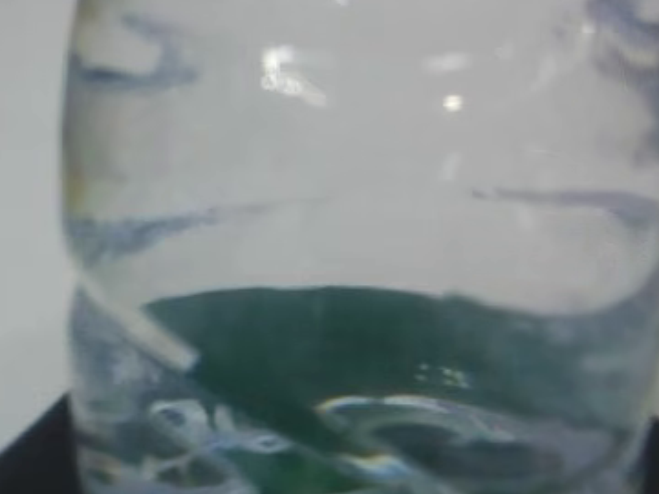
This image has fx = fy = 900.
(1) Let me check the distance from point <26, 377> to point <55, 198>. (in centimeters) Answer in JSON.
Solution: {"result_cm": 11}
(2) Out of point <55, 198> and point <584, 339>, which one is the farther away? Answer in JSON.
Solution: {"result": "point <55, 198>"}
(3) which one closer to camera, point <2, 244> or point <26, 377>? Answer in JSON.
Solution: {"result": "point <26, 377>"}
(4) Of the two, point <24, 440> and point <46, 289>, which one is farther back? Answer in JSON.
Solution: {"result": "point <46, 289>"}
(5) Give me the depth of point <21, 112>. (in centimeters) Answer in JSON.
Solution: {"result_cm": 49}
